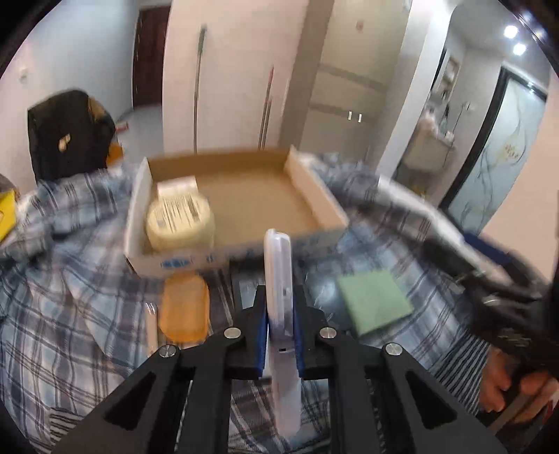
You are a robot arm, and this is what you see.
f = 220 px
Q1. Is the flat white plastic case located at <280, 297> more distant from the camera than 200 mm? True or false?
A1. False

Q2. closest to cam between the shallow cardboard box located at <314, 196> and the orange soap case located at <183, 307>?
A2. The orange soap case

Q3. Distance of the surface at <366, 194> from the lens?
A3. 322 mm

